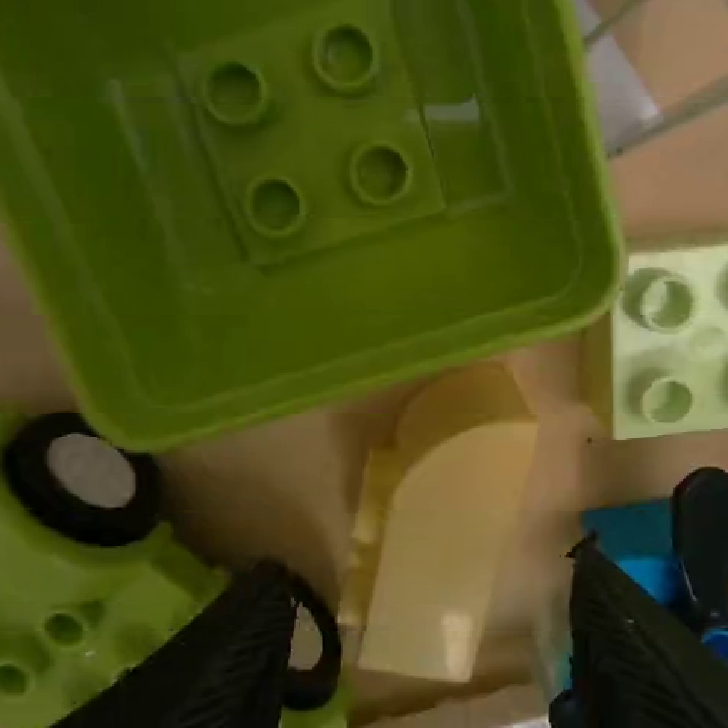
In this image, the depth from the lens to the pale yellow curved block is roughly 9.2 cm.
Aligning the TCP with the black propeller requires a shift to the right.
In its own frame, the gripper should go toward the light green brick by 4.5 cm to the right and 3.6 cm up.
